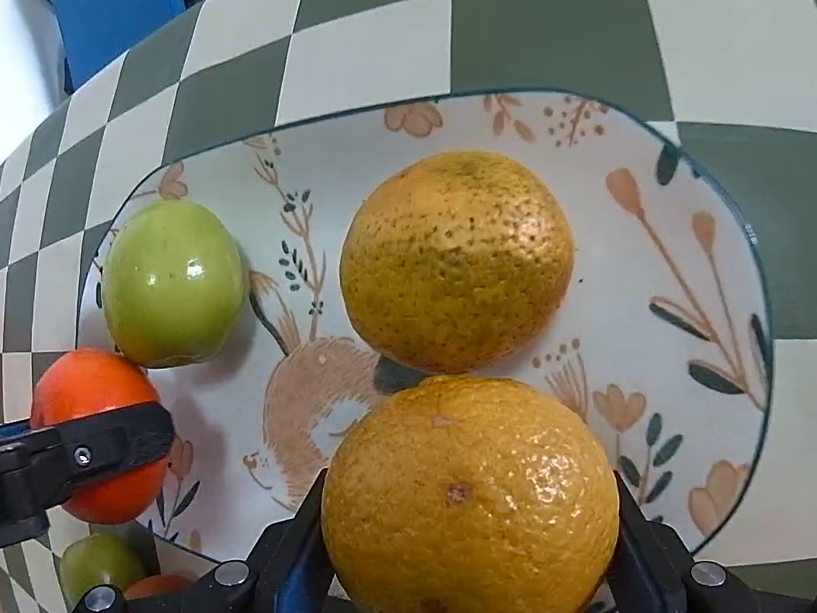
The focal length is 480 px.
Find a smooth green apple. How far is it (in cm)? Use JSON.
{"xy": [173, 283], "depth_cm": 12.7}
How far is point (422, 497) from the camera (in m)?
0.076
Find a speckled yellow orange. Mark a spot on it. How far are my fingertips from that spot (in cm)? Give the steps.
Where the fingertips would meet: pixel (471, 487), depth ≈ 12.9 cm
Speckled yellow orange: pixel (457, 259), depth ≈ 9.2 cm
Forward = object depth - fingertip depth = 9.2 - 12.9 = -3.7 cm
Right of the fingertips ≈ -0.3 cm
Down from the fingertips ≈ -5.5 cm
Straight-line distance = √(forward² + right² + down²) = √((-3.7)² + (-0.3)² + (-5.5)²) = 6.6 cm
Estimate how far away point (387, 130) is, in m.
0.138
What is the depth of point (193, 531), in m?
0.157
